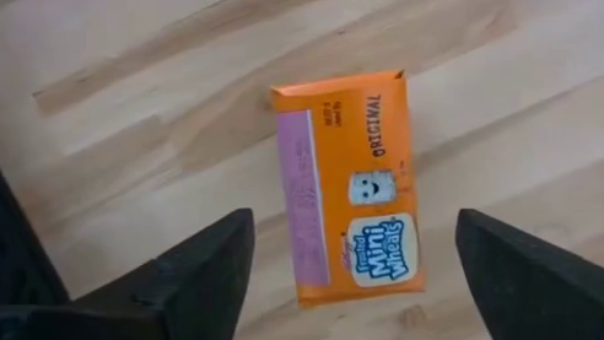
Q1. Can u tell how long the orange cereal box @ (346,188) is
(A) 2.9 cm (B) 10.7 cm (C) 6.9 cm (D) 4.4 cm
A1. (C) 6.9 cm

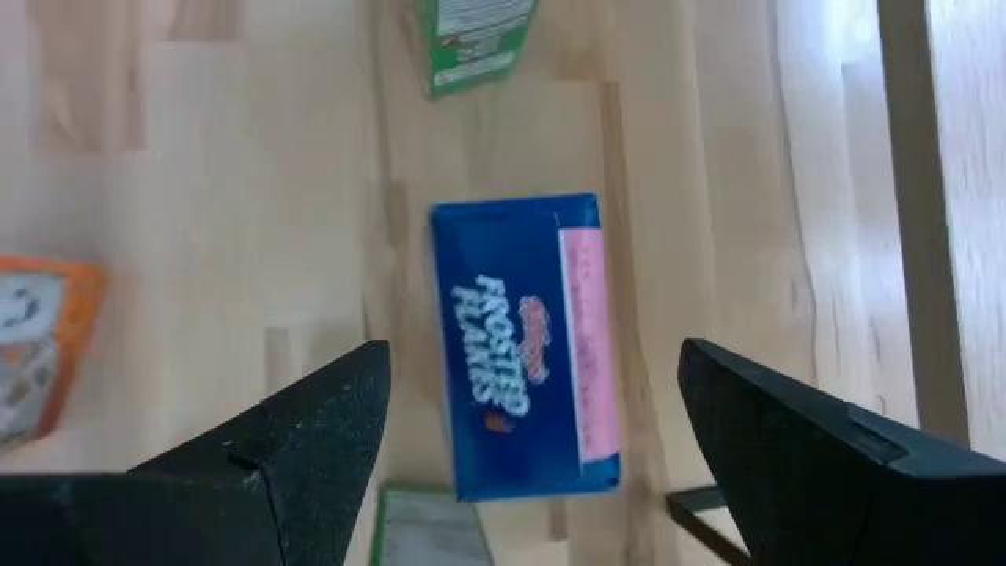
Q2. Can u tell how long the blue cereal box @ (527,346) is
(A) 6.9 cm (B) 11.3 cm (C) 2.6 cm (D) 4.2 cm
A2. (A) 6.9 cm

